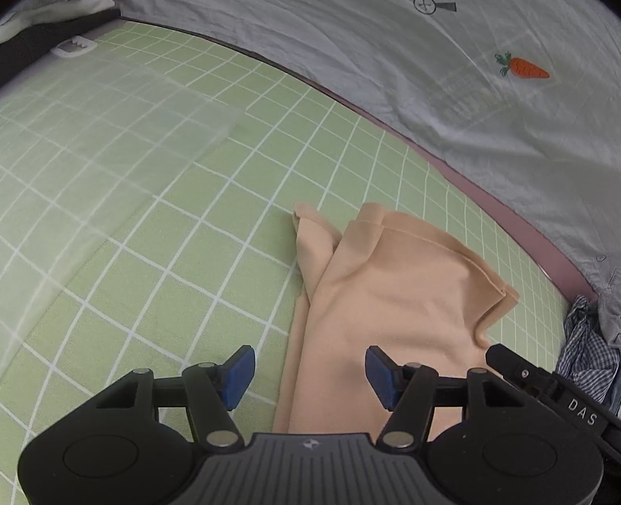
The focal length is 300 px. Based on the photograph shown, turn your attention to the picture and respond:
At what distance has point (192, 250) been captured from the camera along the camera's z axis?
0.191m

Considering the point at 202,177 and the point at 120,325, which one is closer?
the point at 120,325

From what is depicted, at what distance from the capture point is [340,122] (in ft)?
1.122

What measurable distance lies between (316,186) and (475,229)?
0.246 meters

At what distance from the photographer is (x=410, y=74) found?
32.5cm

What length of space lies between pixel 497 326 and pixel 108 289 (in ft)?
1.263

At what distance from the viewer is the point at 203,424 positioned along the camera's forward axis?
6.1cm

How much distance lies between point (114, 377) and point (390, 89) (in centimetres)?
42.1

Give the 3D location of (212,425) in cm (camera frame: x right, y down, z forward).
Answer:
(-2.4, 4.1, 6.0)

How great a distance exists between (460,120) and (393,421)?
400mm

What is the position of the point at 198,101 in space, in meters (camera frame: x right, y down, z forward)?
(-0.112, -0.157, 0.263)

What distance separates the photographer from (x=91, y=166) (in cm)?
18.4

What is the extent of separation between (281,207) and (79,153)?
18.4cm

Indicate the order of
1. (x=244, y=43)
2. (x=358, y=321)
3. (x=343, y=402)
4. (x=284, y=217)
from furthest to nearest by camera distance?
(x=244, y=43) > (x=284, y=217) > (x=358, y=321) > (x=343, y=402)

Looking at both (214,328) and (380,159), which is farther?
(380,159)

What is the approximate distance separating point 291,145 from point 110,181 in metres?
0.171

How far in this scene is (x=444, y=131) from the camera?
1.173 feet

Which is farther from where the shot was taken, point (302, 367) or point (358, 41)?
point (358, 41)

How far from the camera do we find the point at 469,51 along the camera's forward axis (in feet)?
0.869

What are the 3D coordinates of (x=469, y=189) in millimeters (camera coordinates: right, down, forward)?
(238, -100, 399)

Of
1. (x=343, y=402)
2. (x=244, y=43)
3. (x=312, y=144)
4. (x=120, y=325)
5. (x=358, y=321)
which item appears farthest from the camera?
(x=244, y=43)

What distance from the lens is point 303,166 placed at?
0.274 m

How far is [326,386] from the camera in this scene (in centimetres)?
17.6
